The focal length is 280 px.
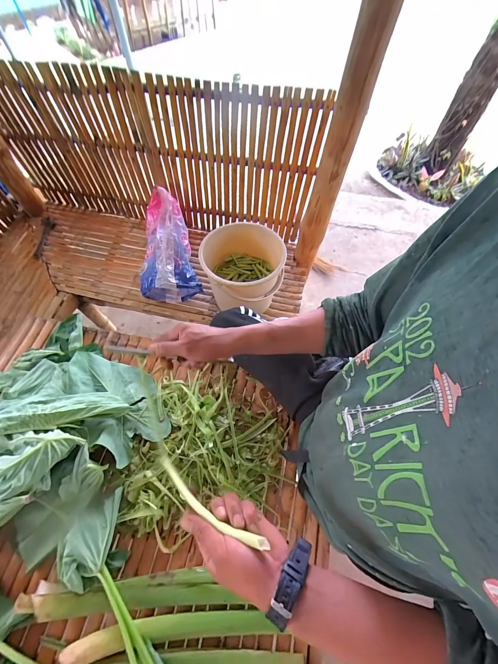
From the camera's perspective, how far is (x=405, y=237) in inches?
80.41

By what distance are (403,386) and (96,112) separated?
140.6 centimetres

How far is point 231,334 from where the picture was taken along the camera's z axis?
44.7 cm

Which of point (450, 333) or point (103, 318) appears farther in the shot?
point (103, 318)

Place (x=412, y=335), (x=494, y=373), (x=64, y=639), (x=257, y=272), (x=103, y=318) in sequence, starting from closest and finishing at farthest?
(x=494, y=373) < (x=412, y=335) < (x=64, y=639) < (x=257, y=272) < (x=103, y=318)

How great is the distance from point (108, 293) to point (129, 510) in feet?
3.149

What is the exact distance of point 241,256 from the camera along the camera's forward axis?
117.1 centimetres

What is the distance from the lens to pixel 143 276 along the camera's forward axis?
1.150m

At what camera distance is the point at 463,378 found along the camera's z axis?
0.670 feet

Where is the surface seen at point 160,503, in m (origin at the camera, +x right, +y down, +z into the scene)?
(-0.178, 0.343, 0.556)

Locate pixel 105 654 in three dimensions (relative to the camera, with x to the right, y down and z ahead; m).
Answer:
(-0.235, 0.528, 0.453)

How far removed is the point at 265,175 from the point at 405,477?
124.3cm

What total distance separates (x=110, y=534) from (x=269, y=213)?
129.7cm

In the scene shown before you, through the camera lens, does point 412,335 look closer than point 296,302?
Yes

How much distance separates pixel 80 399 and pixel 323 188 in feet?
3.357

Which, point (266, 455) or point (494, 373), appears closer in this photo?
point (494, 373)

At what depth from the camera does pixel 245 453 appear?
619mm

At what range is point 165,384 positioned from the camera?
682 millimetres

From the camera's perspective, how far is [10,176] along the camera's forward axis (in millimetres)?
1283

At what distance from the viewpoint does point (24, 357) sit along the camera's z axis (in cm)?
69.4

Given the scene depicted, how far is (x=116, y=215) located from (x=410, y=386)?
5.392 feet

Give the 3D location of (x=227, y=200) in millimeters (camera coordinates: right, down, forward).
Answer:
(-105, -640, 1344)

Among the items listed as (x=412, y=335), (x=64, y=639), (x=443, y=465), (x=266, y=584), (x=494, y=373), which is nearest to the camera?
(x=494, y=373)
